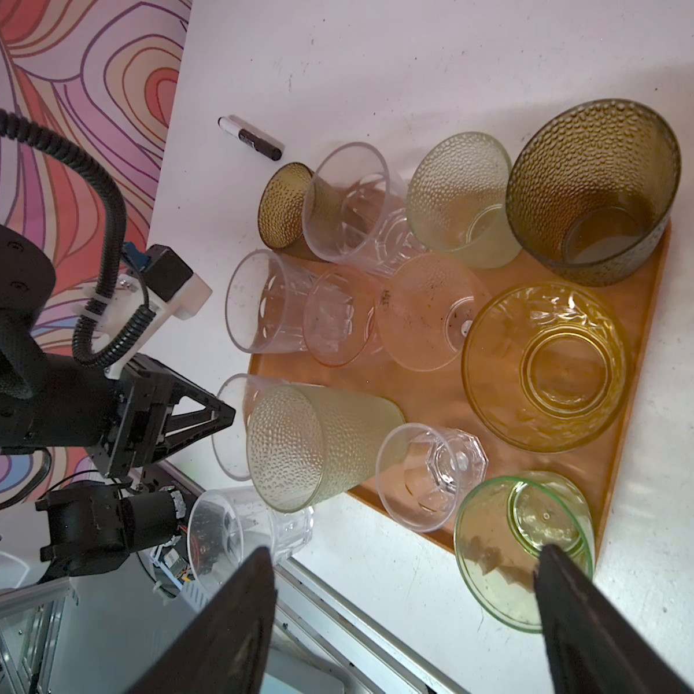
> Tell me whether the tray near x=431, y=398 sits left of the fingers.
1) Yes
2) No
2
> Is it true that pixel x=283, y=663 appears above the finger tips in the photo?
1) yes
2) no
2
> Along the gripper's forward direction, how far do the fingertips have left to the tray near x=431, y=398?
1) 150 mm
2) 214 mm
2
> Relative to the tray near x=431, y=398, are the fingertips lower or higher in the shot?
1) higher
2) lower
2
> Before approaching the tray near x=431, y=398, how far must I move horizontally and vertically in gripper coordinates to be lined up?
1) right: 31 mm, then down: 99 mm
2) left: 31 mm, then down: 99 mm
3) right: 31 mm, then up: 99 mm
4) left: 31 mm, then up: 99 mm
1
